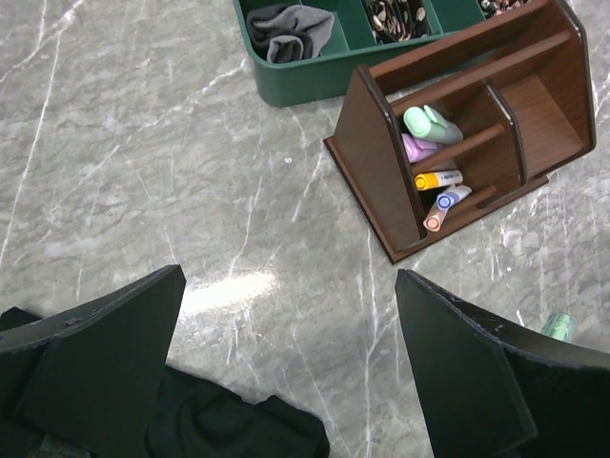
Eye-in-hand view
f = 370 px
how far away is the green divided tray at (315,72) from the camera in this shot
A) 535mm
B) 345mm
B) 345mm
the depth at the dark brown organiser at (458,123)?
A) 1348mm
B) 682mm
C) 345mm
C) 345mm
If I'm looking through this camera, how far away is the mint-green marker at (429,122)?
A) 257mm
B) 60mm
C) 125mm
D) 531mm
A) 257mm
Length of the straight line joining the dark brown organiser at (458,123) and the mint-green marker at (429,122)?
A) 107mm
B) 161mm
C) 71mm
A) 107mm
what is distance of the black cloth at (219,429) to the camera
A) 169mm
B) 308mm
C) 561mm
B) 308mm
